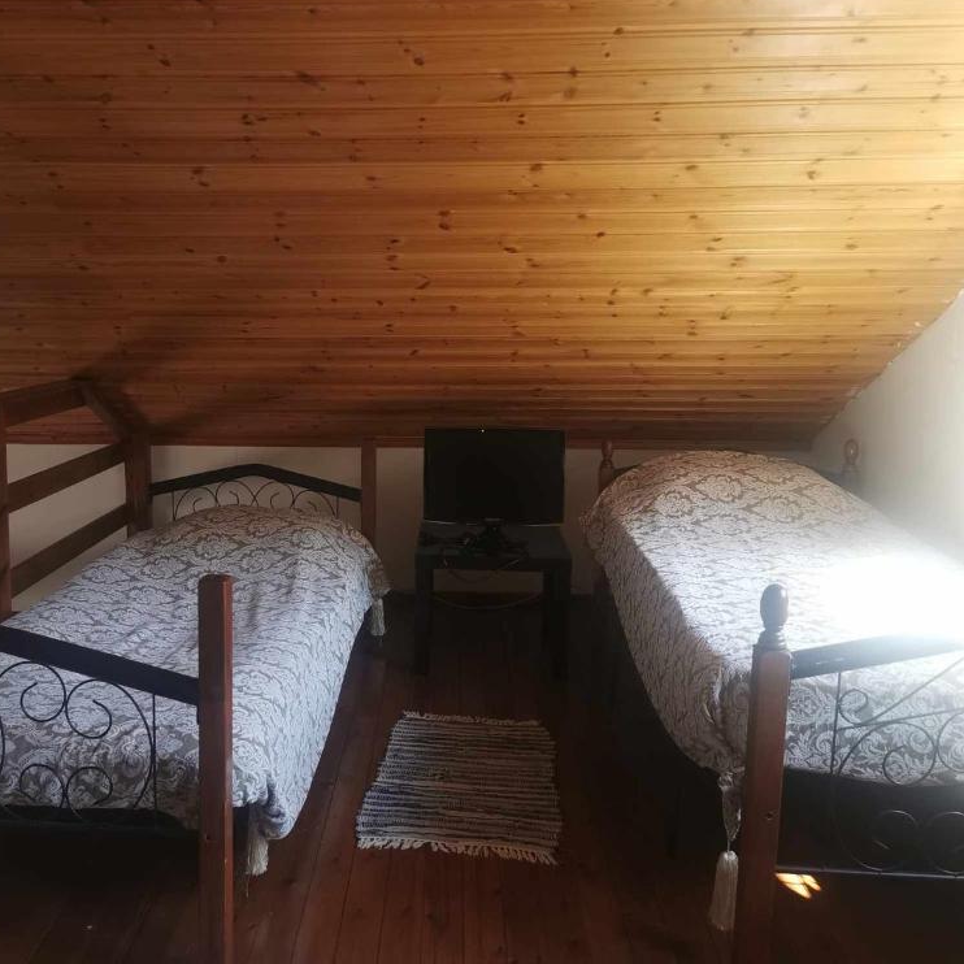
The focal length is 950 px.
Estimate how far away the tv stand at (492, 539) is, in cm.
407.4
